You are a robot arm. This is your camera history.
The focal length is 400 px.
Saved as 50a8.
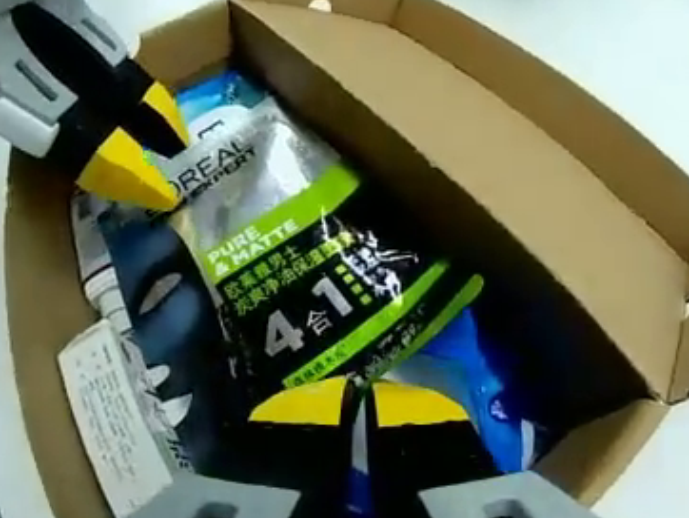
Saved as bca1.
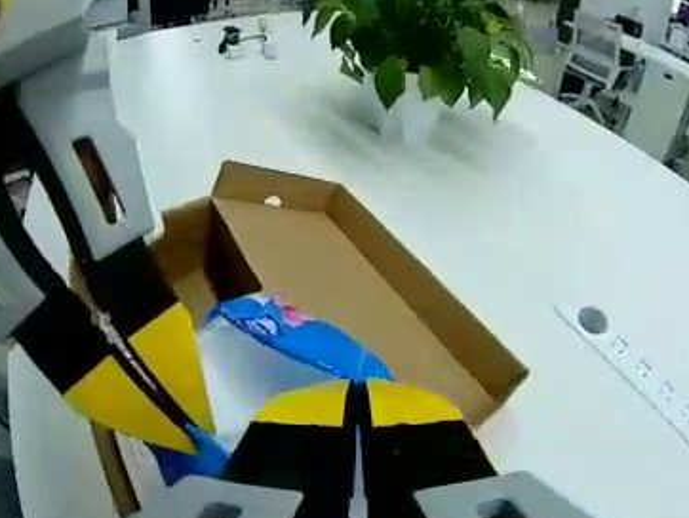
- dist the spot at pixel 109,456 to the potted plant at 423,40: 23.3 inches
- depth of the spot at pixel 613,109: 99.5 inches
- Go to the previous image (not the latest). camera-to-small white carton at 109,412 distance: 4.3 inches
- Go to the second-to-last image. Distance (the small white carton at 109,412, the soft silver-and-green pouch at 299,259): 3.5 inches
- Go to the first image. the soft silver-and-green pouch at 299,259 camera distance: 5.9 inches
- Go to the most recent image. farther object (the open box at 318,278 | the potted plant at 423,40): The potted plant
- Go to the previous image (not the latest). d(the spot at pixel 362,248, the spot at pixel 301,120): 3.3 inches
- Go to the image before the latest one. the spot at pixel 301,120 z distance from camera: 7.6 inches
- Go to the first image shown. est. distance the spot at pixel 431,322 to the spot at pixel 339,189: 2.6 inches
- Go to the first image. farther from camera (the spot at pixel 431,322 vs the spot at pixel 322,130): The spot at pixel 322,130
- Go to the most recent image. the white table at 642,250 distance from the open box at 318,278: 19.0 inches
